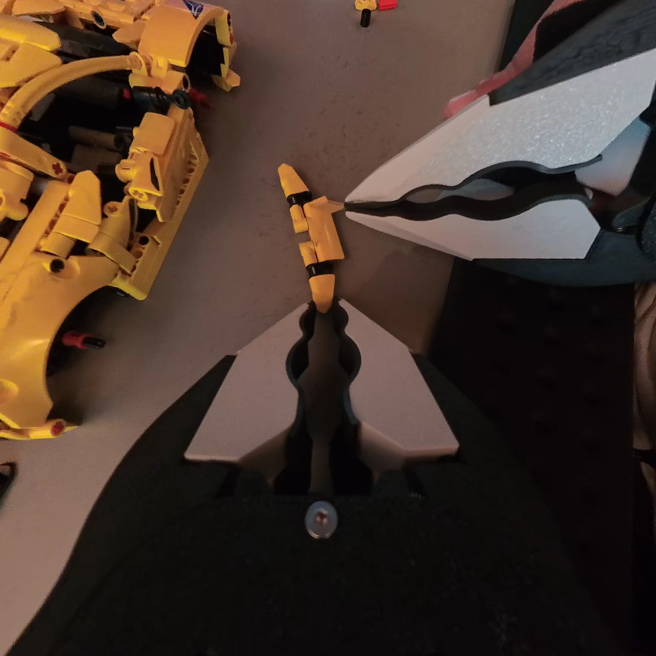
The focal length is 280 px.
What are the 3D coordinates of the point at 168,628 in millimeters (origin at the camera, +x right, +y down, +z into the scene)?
(-22, 42, 38)

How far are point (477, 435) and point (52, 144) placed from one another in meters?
0.221

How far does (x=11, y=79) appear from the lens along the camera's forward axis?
100mm

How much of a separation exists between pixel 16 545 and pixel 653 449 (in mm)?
314

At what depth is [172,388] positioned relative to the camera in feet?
0.457

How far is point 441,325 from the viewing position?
0.149 meters

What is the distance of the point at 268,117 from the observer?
19.1 cm

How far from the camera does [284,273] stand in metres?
0.161

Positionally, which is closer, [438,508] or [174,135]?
[438,508]

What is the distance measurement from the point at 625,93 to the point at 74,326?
23.8cm

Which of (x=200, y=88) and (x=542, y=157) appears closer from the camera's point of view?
(x=542, y=157)

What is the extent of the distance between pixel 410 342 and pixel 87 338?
0.159 meters

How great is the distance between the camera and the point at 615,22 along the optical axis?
7.2 centimetres

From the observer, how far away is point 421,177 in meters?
0.110

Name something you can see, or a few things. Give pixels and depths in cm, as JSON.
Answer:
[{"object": "grey table", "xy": [319, 89], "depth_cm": 20.1}, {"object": "yellow sub-assembly", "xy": [312, 232], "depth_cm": 15.8}, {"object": "yellow car model", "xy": [89, 199], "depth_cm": 11.2}, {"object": "red-and-black pin", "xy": [83, 340], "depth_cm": 12.4}]

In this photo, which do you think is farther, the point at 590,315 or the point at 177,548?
the point at 590,315

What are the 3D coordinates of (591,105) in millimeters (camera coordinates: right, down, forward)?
(80, -68, 84)

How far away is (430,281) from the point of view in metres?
0.166
